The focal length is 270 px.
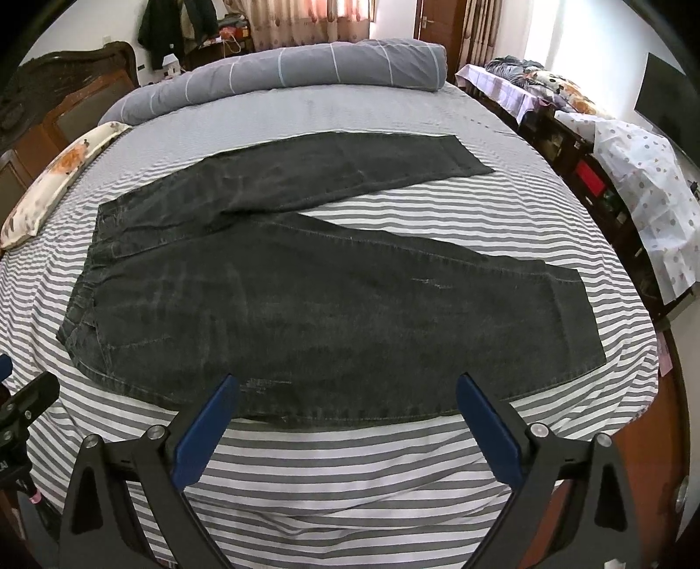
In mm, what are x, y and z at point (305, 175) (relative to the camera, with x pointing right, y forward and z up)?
(-64, 380, 184)

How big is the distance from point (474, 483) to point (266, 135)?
66.2 cm

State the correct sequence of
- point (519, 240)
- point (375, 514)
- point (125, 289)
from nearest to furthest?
1. point (375, 514)
2. point (125, 289)
3. point (519, 240)

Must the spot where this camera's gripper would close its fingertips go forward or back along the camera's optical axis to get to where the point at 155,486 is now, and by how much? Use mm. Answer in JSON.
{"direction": "back", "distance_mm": 88}

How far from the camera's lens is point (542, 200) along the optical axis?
0.414m

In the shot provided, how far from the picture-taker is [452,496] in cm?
17.6

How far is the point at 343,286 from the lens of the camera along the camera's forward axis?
0.908 feet

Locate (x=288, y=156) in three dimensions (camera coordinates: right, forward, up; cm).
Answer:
(-10.3, 41.8, 24.4)

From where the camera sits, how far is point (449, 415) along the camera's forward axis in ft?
0.722

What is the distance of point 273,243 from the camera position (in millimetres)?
303

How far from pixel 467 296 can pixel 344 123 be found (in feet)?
1.591

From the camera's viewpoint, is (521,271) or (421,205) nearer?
(521,271)

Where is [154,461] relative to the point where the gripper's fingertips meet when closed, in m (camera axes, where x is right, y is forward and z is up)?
(-0.055, -0.080, -0.009)

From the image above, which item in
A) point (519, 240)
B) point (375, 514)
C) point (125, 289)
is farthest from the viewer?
point (519, 240)

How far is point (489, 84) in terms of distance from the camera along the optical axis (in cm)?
154.2

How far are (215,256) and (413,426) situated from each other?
28.4 cm

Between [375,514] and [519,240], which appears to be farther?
[519,240]

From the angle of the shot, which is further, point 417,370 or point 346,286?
point 346,286

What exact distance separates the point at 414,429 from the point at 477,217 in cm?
30.7

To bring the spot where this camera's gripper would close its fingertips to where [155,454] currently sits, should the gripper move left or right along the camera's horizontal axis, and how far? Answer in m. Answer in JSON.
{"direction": "left", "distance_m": 0.056}

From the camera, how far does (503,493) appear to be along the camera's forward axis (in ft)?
0.556

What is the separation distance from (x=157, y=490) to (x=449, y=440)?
0.767ft

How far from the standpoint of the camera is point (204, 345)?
0.236 metres

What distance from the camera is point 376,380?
23.0cm

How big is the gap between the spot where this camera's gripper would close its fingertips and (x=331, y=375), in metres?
0.107

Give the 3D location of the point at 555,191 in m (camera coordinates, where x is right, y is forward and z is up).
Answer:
(0.479, 0.447, 0.239)

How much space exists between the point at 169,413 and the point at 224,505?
105 mm
